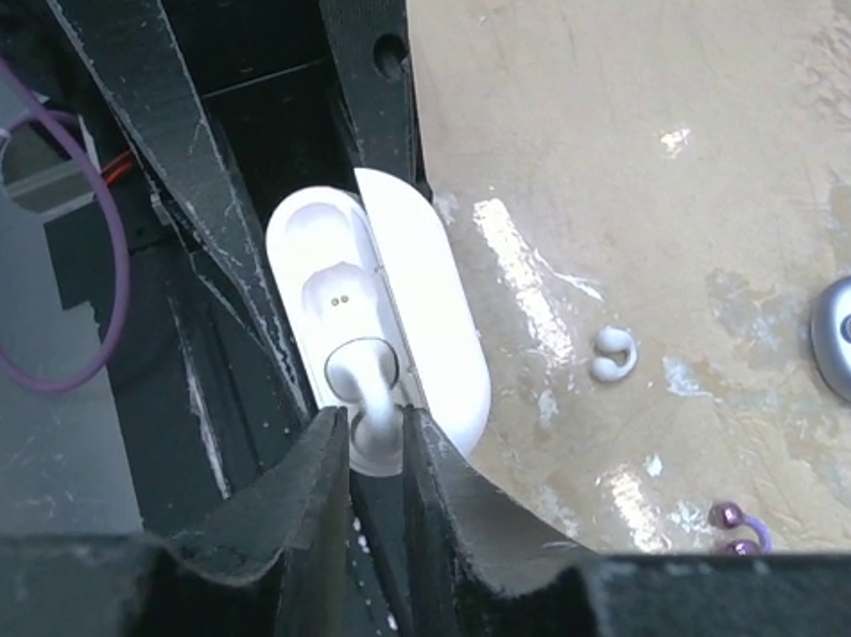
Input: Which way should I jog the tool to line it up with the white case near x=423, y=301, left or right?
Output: Right, I think.
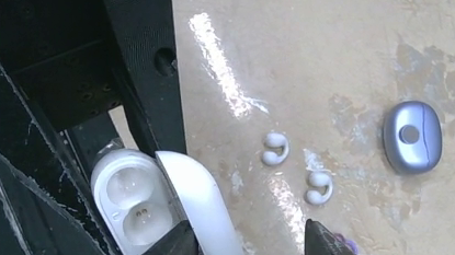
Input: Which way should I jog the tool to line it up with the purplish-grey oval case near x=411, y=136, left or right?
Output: Right, I think.
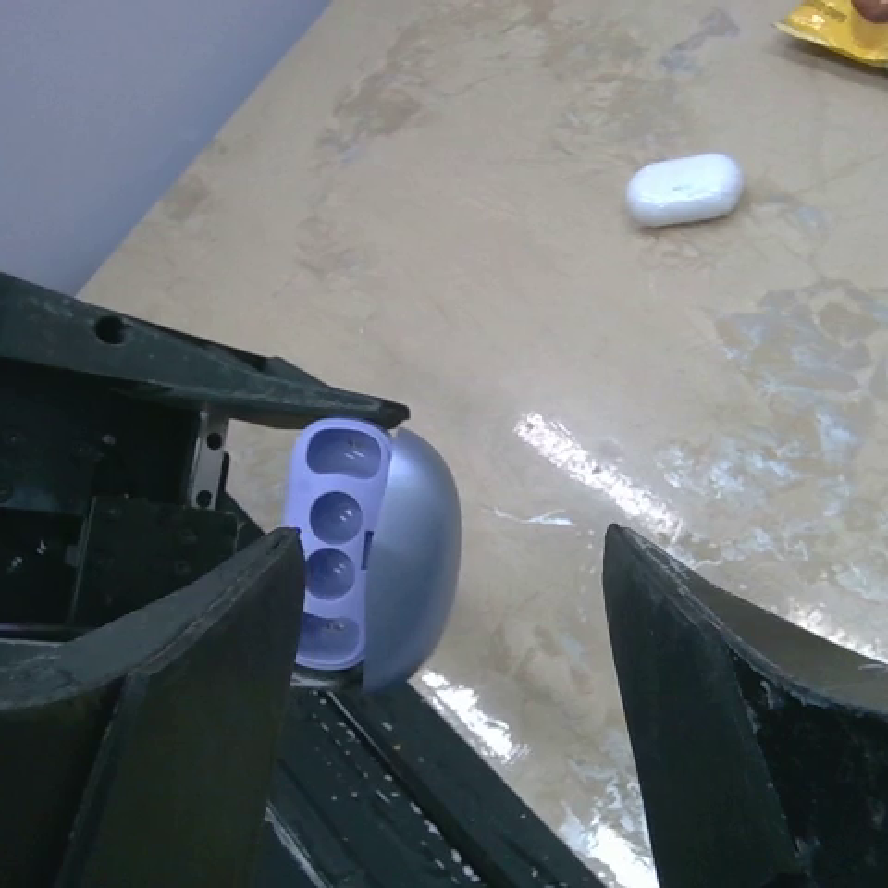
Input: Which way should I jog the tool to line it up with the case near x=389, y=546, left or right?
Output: Left, I think.
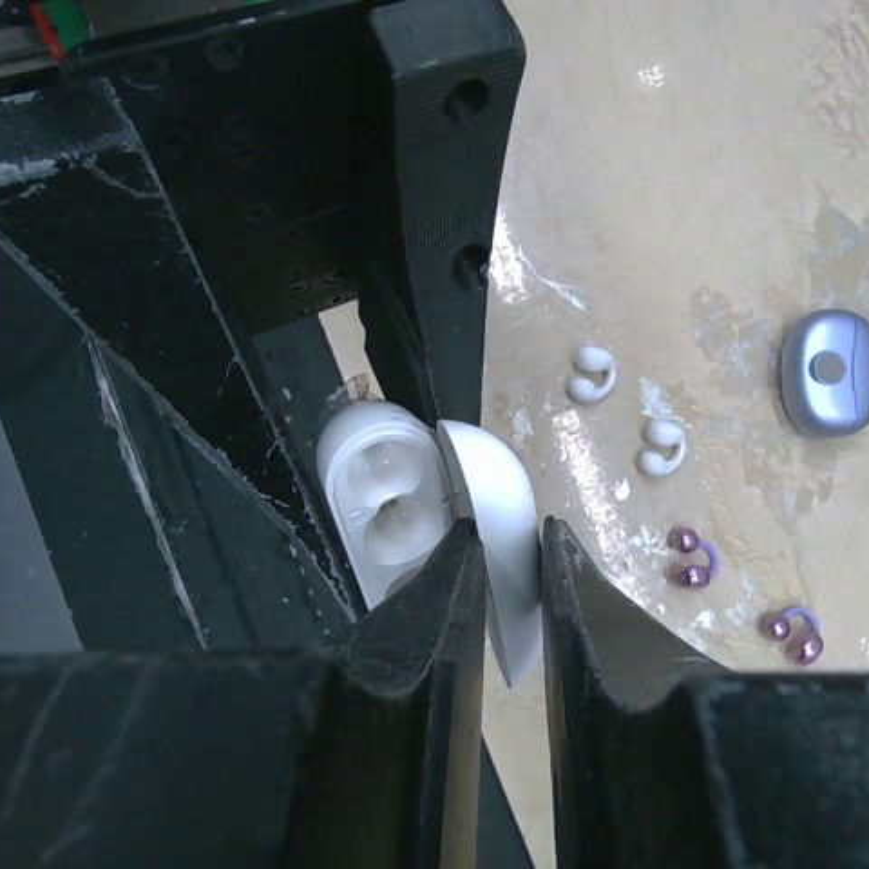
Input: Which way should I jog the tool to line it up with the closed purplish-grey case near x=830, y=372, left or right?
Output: Right, I think.
